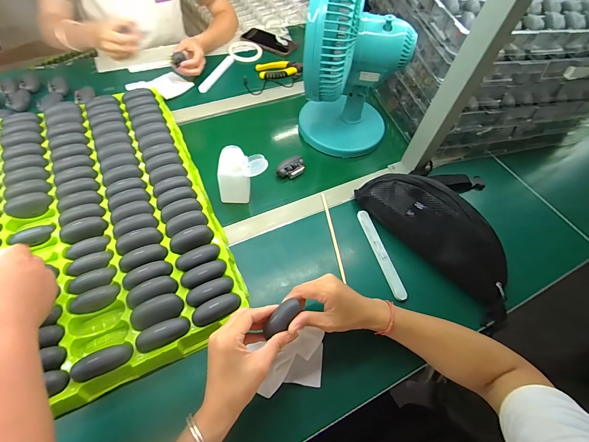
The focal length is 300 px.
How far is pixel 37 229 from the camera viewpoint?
19.08 inches

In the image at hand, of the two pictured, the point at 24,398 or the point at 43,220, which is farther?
the point at 43,220

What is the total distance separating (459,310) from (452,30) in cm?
50.0

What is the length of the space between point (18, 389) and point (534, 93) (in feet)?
2.98

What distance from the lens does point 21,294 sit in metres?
0.31

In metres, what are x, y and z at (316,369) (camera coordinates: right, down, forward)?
(0.030, 0.208, 0.412)

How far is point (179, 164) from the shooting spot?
0.57 m

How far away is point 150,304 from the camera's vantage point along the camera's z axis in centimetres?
41.6

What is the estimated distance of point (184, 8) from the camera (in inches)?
41.72

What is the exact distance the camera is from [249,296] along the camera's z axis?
46.7 cm

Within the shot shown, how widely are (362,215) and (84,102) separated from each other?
0.63 meters

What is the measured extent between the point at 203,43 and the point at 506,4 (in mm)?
741

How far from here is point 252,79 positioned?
77.0 cm

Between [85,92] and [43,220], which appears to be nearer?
[43,220]

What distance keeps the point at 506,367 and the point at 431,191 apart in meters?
0.27

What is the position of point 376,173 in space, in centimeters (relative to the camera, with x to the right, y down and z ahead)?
(17.7, -10.3, 63.6)

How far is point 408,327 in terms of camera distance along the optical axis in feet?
1.30

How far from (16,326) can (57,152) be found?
0.39 meters

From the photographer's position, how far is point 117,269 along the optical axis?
0.45 metres

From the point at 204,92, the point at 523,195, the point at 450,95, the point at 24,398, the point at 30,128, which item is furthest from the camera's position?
the point at 204,92

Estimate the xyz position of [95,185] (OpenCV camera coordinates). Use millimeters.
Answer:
(-356, -63, 527)

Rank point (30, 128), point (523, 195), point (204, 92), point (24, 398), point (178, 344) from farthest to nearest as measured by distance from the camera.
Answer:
point (204, 92), point (523, 195), point (30, 128), point (178, 344), point (24, 398)

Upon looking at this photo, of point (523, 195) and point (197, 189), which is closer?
point (197, 189)
